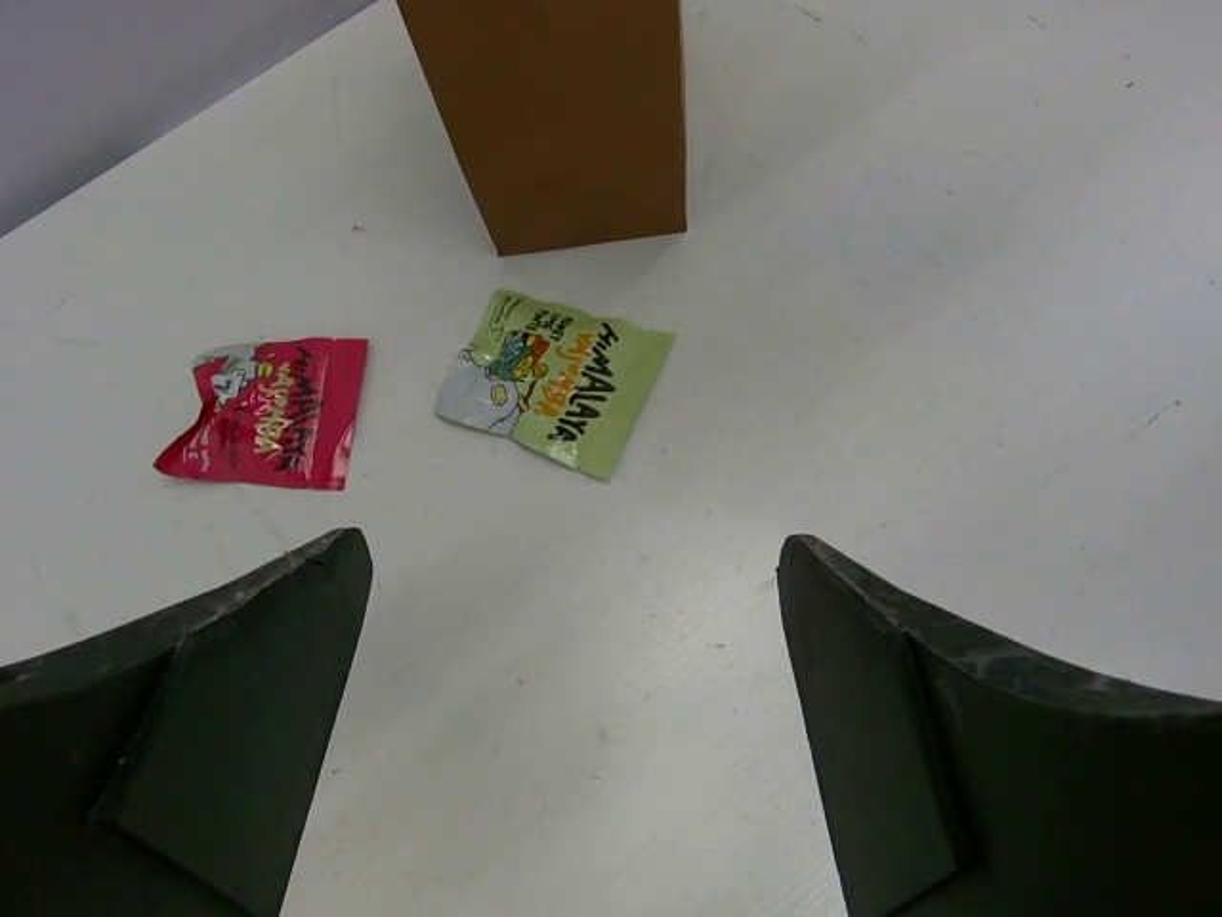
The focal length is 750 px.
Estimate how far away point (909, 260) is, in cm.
40.4
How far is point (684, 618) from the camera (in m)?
0.352
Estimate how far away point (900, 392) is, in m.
0.377
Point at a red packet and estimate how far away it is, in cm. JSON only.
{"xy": [277, 419], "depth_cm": 41.0}
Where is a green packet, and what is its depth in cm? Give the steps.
Pixel: (554, 377)
Edges: (472, 343), (641, 409)
Span in pixels = √((641 - 472)² + (409 - 343)²) = 181 px
Actual span ≈ 10.1 cm
Distance = focal length × actual span / span in pixels = 750 × 10.1 / 181 = 41.9 cm
